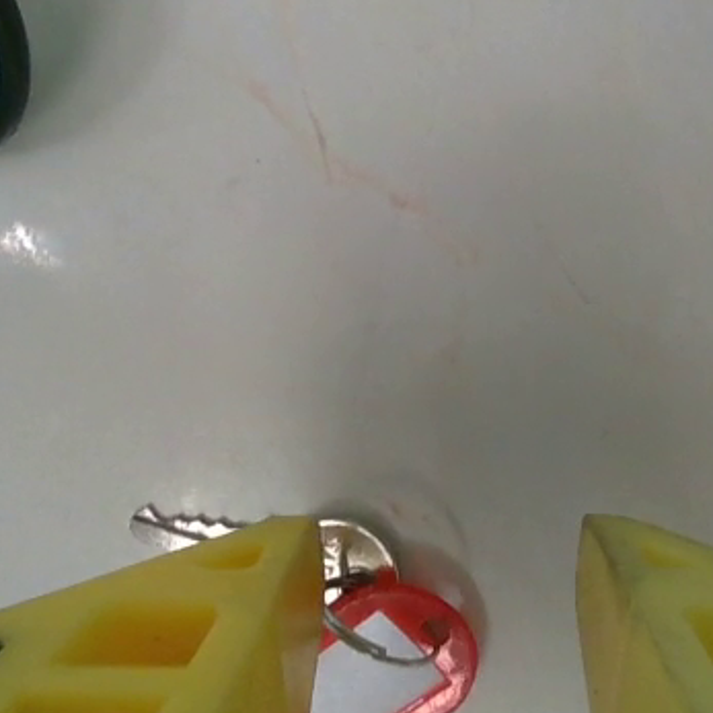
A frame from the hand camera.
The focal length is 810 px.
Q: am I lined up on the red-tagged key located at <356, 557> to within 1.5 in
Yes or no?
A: Yes
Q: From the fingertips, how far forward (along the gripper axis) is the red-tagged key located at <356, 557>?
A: Roughly 1.4 cm ahead of the tips.
